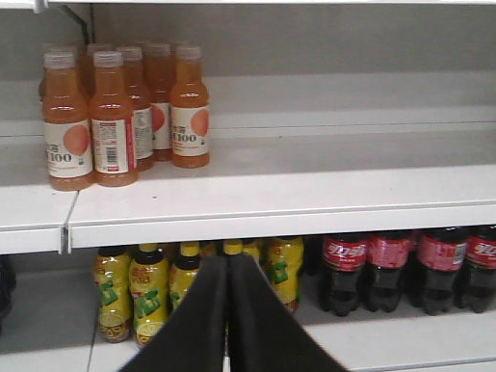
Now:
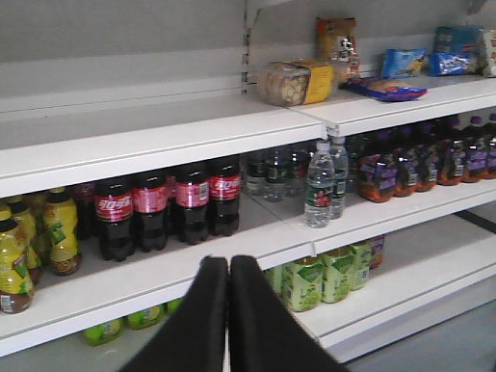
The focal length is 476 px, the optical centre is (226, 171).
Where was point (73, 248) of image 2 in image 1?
[293, 291]
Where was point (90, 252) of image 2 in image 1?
[305, 296]
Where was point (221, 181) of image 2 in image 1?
[483, 244]
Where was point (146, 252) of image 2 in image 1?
[372, 312]
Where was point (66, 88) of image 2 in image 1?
[306, 106]
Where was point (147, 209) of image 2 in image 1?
[384, 263]
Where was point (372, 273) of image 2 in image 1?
out of view
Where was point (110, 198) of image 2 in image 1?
[343, 243]
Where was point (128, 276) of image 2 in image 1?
[352, 340]
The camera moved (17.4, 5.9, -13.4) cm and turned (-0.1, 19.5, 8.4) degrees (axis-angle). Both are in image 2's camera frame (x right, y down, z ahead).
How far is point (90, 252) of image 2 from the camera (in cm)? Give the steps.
Match in image 1: (305, 296)
Lens distortion: small
Without the rotation = (305, 296) rotated by (0.1, -19.5, -8.4) degrees = (159, 294)
Disparity in x = 159 - 90 = 69 px
Pixels from centre = 159 - 226 = -67 px
Depth = (focal length · move right - pixels from centre · move ahead) / disparity = (476 · 17.4 - (-67) · (-13.4)) / 69 = (8282.4 - 897.8) / 69 = 7384.6 / 69 = 107.0 cm
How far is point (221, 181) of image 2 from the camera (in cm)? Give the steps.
Match in image 1: (483, 244)
Lens distortion: small
Without the rotation = (483, 244) rotated by (0.1, -19.5, -8.4) degrees = (307, 212)
Disparity in x = 307 - 221 = 86 px
Pixels from centre = 307 - 226 = 81 px
Depth = (focal length · move right - pixels from centre · move ahead) / disparity = (476 · 17.4 - 81 · (-13.4)) / 86 = (8282.4 - (-1085.4)) / 86 = 9367.8 / 86 = 108.9 cm
